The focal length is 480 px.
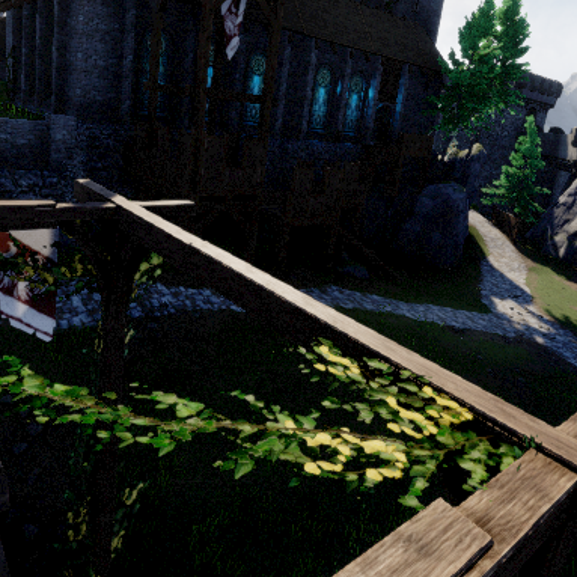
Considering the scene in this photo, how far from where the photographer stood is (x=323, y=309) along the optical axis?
13.4 feet

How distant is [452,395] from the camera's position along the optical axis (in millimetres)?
3103

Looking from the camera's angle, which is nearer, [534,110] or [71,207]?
[71,207]

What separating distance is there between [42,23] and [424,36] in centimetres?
2599

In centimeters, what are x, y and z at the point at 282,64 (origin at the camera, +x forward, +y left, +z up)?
(2511, 34, 1244)

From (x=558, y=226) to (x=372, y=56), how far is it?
81.6 feet

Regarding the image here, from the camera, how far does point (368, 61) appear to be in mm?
28764

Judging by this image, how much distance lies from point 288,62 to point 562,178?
39038mm

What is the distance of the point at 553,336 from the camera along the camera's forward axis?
25.8 metres

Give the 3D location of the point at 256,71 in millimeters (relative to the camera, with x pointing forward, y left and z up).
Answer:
(24758, 1735, 11839)

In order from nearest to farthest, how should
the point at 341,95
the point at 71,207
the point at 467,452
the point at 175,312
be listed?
the point at 467,452
the point at 71,207
the point at 175,312
the point at 341,95

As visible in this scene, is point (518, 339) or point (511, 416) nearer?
point (511, 416)

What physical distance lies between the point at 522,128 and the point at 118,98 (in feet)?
178

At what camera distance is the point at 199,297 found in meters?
16.7

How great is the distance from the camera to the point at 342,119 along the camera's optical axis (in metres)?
29.4

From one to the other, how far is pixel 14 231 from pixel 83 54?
16.2 metres

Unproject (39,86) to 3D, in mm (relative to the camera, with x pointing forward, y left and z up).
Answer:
(22496, 12420, 10064)

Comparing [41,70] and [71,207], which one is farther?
[41,70]

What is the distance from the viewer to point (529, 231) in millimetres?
48543

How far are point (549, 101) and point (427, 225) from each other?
41.5 metres

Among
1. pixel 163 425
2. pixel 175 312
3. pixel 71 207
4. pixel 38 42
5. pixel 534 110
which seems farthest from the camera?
pixel 534 110

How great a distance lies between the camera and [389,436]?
15.6m

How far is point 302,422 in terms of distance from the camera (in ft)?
7.90
